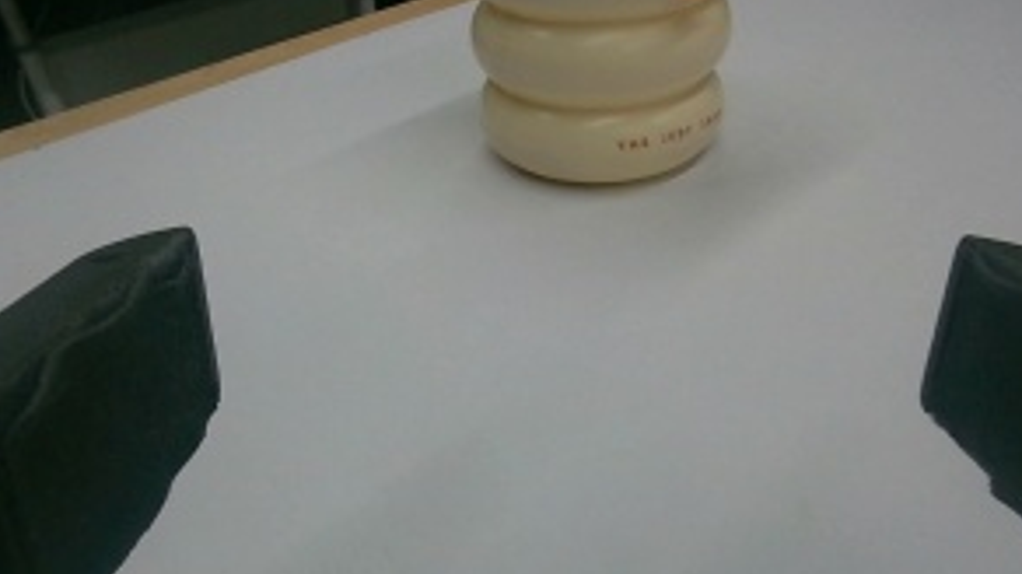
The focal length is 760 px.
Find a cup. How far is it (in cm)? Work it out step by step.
Position in the image: (603, 33)
Opposite edges: (474, 29), (729, 29)
Size in pixels = 729 − 474 = 255 px
Actual size ≈ 9.6 cm
Distance = focal length × actual size ÷ size in pixels = 760 × 9.6 ÷ 255 = 28.6 cm
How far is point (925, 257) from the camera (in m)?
0.25
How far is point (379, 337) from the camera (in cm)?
23.9
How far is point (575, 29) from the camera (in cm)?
26.8
